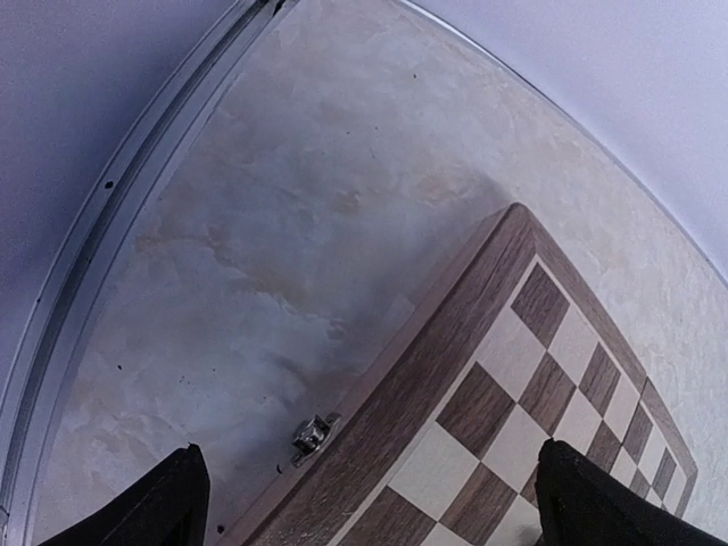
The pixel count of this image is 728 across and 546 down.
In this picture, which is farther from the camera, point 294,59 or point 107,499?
point 294,59

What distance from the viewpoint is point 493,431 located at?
0.15 meters

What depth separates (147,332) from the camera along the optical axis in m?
0.14

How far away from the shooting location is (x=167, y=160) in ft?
0.51

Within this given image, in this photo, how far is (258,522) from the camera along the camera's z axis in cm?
11.7

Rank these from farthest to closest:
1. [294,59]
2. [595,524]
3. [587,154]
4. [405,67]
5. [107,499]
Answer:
[587,154] > [405,67] > [294,59] > [107,499] > [595,524]

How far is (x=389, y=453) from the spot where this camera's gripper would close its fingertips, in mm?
45

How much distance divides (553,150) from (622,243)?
91 millimetres

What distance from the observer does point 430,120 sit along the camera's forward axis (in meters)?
0.21

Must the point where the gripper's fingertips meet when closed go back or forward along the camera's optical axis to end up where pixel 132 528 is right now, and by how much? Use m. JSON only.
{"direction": "back", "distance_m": 0.035}

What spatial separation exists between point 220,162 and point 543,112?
225 millimetres

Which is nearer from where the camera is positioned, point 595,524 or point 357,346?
point 595,524

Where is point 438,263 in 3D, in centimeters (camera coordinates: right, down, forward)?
(3.5, -0.5, 19.1)

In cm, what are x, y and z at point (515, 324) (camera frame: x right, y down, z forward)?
(6.7, 2.3, 16.9)

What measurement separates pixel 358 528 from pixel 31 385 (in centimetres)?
15.8

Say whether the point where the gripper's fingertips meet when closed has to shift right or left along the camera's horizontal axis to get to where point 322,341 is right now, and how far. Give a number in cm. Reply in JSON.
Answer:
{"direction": "left", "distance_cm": 1.9}

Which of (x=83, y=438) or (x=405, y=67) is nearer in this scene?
(x=83, y=438)

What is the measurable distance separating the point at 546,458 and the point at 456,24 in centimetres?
30.1

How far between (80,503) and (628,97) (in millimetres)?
429

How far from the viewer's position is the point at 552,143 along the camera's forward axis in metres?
0.25

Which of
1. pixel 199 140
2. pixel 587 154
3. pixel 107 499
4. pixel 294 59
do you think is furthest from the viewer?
pixel 587 154

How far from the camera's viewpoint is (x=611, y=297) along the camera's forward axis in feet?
0.79

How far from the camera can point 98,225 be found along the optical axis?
0.558 ft

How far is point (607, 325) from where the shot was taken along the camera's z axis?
0.642 ft

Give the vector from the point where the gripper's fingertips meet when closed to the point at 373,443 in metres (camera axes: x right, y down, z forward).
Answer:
(0.002, 0.009, 0.040)

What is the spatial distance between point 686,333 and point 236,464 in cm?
37.5

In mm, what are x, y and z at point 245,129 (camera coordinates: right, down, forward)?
(-54, -65, 169)
